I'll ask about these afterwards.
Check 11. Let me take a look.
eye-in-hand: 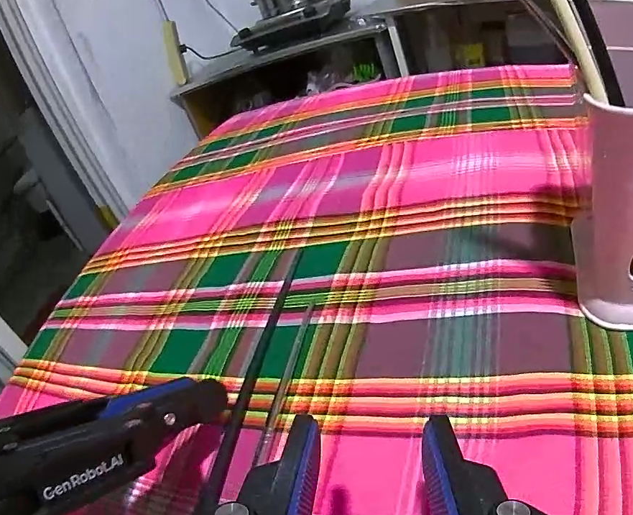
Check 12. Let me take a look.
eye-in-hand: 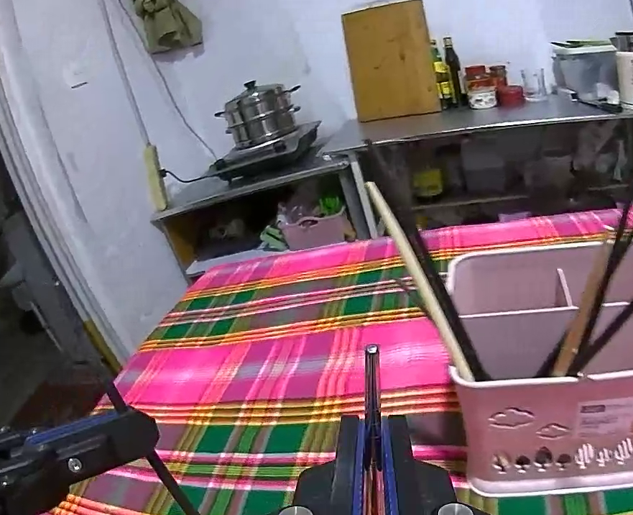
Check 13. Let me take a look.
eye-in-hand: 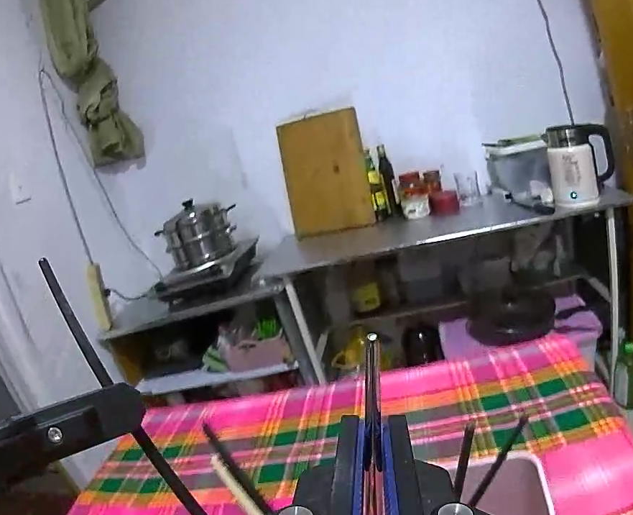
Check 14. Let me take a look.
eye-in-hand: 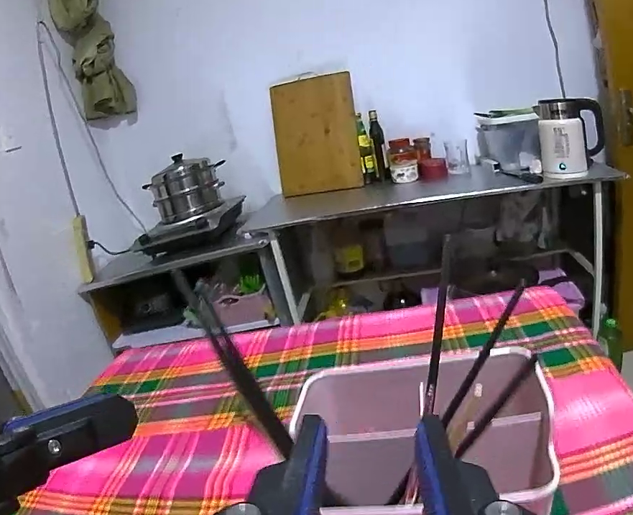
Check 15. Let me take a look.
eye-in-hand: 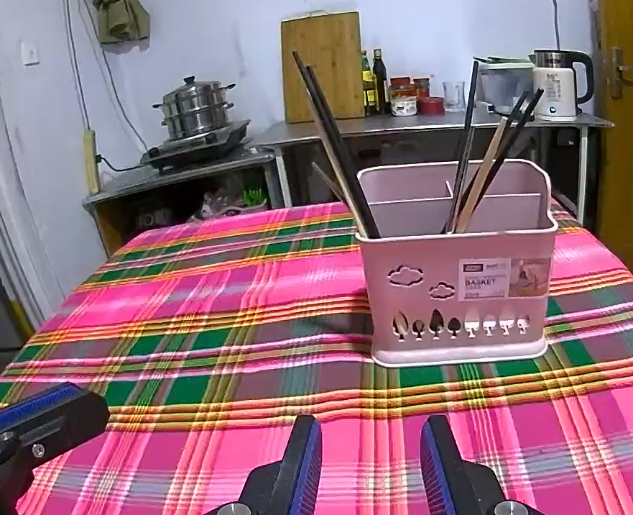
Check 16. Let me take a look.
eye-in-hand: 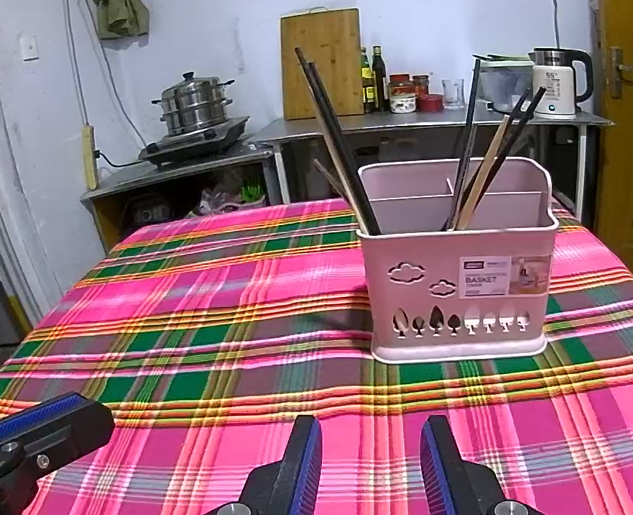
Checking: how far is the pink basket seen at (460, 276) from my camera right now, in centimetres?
That's 31.1 cm.
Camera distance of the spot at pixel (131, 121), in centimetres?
Depth: 179.7 cm.
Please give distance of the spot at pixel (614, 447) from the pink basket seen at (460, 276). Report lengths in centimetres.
Approximately 16.6 cm.
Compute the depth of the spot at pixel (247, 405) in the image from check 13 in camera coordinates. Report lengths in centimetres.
The spot at pixel (247, 405) in the image from check 13 sits about 69.2 cm away.
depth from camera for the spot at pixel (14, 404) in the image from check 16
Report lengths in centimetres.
The camera is 38.0 cm from the spot at pixel (14, 404) in the image from check 16.
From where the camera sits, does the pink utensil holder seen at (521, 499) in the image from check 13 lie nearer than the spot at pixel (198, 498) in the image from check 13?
Yes
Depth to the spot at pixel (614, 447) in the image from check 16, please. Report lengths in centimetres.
I'd say 22.3 cm.
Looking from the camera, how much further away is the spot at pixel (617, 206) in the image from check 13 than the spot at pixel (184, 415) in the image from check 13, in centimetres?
Roughly 33.8 cm farther from the camera.
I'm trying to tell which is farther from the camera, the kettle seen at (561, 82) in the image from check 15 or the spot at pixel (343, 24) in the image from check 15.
The spot at pixel (343, 24) in the image from check 15 lies farther out.
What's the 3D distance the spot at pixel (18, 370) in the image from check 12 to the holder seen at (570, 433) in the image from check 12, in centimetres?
314.6 cm
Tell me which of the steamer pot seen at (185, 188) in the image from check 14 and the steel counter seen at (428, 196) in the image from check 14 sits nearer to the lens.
The steel counter sits closer.
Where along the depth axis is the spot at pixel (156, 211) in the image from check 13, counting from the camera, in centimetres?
About 184.6 cm from the camera.
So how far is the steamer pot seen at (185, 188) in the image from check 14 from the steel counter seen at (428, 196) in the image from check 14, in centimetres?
Close to 80.7 cm.
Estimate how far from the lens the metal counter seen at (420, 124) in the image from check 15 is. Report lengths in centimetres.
Depth: 134.8 cm.
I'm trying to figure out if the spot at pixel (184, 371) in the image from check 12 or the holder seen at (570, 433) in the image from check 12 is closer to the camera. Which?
The holder seen at (570, 433) in the image from check 12 is nearer the lens.
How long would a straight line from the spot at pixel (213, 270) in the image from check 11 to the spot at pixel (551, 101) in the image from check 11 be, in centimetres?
My estimate is 36.2 cm.
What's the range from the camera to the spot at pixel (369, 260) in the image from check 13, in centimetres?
Looks like 162.3 cm.
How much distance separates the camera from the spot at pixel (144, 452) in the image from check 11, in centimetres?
Roughly 14.1 cm.
